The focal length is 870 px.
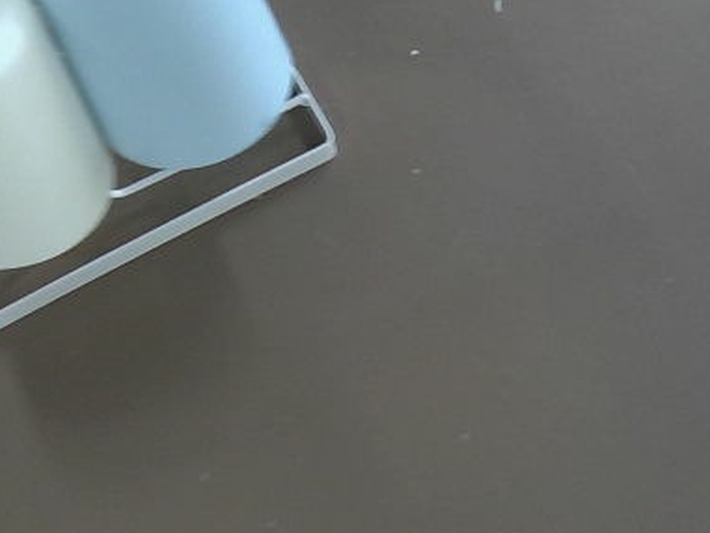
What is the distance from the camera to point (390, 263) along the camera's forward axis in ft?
1.350

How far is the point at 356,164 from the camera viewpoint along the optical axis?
426 millimetres

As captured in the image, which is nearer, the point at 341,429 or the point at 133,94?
the point at 133,94

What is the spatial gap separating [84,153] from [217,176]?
129 millimetres

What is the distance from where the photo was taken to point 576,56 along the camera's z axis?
1.414 feet

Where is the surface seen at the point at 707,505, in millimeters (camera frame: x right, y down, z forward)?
(152, 104, 370)

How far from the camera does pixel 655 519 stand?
1.217 ft

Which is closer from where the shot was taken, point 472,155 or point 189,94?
point 189,94

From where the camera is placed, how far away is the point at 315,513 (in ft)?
1.262

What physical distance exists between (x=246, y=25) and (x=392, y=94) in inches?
5.80

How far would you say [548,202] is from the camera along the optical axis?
412 millimetres

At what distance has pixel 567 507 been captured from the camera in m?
0.375

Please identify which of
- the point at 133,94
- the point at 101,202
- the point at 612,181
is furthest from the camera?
the point at 612,181

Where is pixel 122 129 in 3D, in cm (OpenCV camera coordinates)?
(-8.2, -4.8, 30.8)

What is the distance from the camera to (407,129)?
1.404 feet

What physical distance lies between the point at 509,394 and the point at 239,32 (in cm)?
19.9

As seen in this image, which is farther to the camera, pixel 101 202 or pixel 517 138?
pixel 517 138

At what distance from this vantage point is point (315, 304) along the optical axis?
0.409 m

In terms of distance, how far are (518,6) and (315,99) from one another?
113 mm

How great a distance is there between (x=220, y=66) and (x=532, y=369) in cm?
19.6

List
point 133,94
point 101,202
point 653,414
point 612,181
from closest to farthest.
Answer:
point 133,94, point 101,202, point 653,414, point 612,181

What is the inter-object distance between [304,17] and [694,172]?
8.18 inches

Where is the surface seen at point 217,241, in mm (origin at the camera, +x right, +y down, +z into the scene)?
(-67, -12, 422)
